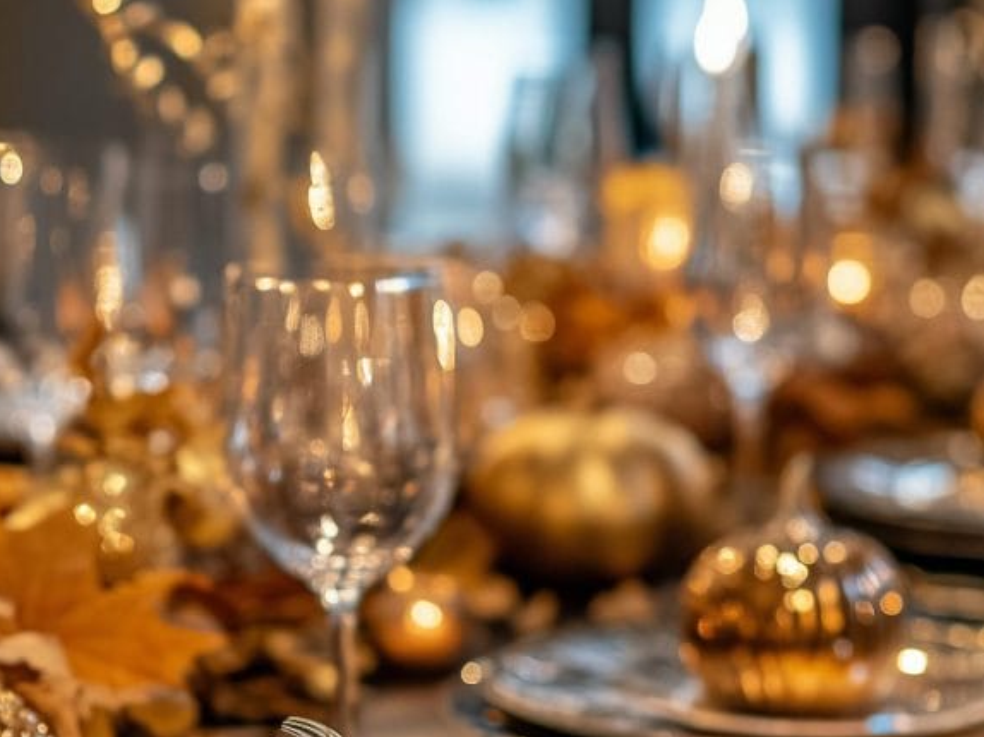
Does the wine glass seen at (342, 425) fit in 0.2 meters of space side to side? Return a boolean. Answer: true
